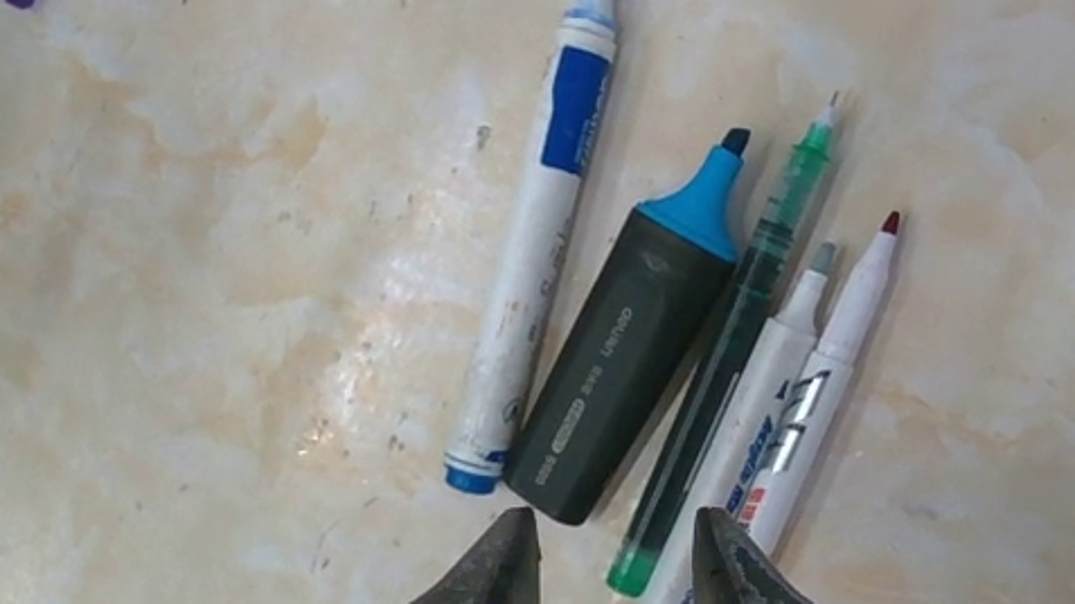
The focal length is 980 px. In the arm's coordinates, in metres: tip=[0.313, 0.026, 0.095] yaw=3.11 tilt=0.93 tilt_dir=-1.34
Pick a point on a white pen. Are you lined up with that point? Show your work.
White pen: pixel (499, 377)
Spot straight below the gripper: (740, 490)
Gap right in the image ≈ -0.056 m
Gap up in the image ≈ 0.026 m
Image right, in the arm's axes = (cos(yaw), sin(yaw)) = (cos(3.11), sin(3.11)) = (-1.000, 0.032)
Image up, in the arm's axes = (-sin(yaw), cos(yaw)) = (-0.032, -1.000)
Move = gap right * image right + gap up * image up = -0.056 * (-1.000, 0.032) + 0.026 * (-0.032, -1.000) = (0.055, -0.028) m
Target = tip + move = (0.313, 0.026) + (0.055, -0.028) = (0.368, -0.002) m
Length of the move = sqrt(0.055^2 + (-0.028)^2) = 0.062 m
Lined up (within 0.02 m)? 0.062 >= 0.02, so no
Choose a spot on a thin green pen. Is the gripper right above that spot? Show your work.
Thin green pen: pixel (758, 271)
Spot straight below the gripper: (740, 490)
Gap right in the image ≈ 0.006 m
Gap up in the image ≈ 0.050 m
Image right, in the arm's axes = (cos(yaw), sin(yaw)) = (cos(3.11), sin(3.11)) = (-1.000, 0.032)
Image up, in the arm's axes = (-sin(yaw), cos(yaw)) = (-0.032, -1.000)
Move = gap right * image right + gap up * image up = 0.006 * (-1.000, 0.032) + 0.050 * (-0.032, -1.000) = (-0.008, -0.050) m
Target = tip + move = (0.313, 0.026) + (-0.008, -0.050) = (0.305, -0.024) m
Length of the move = sqrt((-0.008)^2 + (-0.050)^2) = 0.051 m
Lined up (within 0.02 m)? 0.051 >= 0.02, so no
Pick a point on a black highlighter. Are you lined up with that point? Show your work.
Black highlighter: pixel (659, 287)
Spot straight below the gripper: (740, 490)
Gap right in the image ≈ -0.014 m
Gap up in the image ≈ 0.047 m
Image right, in the arm's axes = (cos(yaw), sin(yaw)) = (cos(3.11), sin(3.11)) = (-1.000, 0.032)
Image up, in the arm's axes = (-sin(yaw), cos(yaw)) = (-0.032, -1.000)
Move = gap right * image right + gap up * image up = -0.014 * (-1.000, 0.032) + 0.047 * (-0.032, -1.000) = (0.012, -0.047) m
Target = tip + move = (0.313, 0.026) + (0.012, -0.047) = (0.325, -0.021) m
Length of the move = sqrt(0.012^2 + (-0.047)^2) = 0.049 m
Lined up (within 0.02 m)? 0.049 >= 0.02, so no
